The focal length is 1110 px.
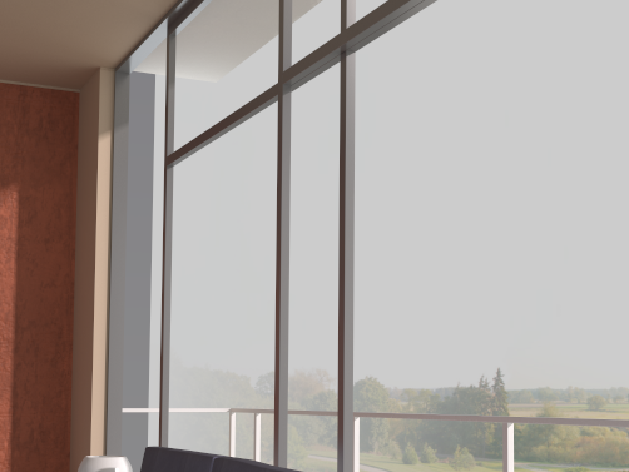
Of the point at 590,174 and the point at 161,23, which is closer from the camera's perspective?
the point at 161,23

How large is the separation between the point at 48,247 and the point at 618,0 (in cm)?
1849

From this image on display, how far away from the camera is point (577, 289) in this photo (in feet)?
73.9

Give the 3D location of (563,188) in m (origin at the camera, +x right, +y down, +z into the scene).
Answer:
(5.15, -0.99, 22.89)

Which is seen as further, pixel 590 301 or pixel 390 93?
pixel 390 93

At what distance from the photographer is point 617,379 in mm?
22031

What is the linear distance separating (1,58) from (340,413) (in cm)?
394

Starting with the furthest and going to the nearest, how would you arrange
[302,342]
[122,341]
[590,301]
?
1. [302,342]
2. [590,301]
3. [122,341]

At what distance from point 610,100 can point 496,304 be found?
4.82 meters

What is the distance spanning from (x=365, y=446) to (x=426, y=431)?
136cm

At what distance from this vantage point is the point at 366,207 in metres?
24.0

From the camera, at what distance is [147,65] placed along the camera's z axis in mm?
6902

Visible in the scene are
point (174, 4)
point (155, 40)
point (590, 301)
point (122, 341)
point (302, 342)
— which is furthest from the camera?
point (302, 342)

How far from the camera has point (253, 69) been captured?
990 inches

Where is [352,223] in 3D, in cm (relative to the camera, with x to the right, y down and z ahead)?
(13, -4, 389)

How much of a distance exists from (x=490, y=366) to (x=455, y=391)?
2.96ft

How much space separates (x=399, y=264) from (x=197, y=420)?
5.60 metres

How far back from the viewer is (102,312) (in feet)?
22.1

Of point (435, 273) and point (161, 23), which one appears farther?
point (435, 273)

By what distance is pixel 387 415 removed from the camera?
16.5 feet

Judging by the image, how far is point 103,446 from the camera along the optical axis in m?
6.63

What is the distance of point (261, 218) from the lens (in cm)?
2459

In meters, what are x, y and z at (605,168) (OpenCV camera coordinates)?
(5.99, -1.39, 22.71)
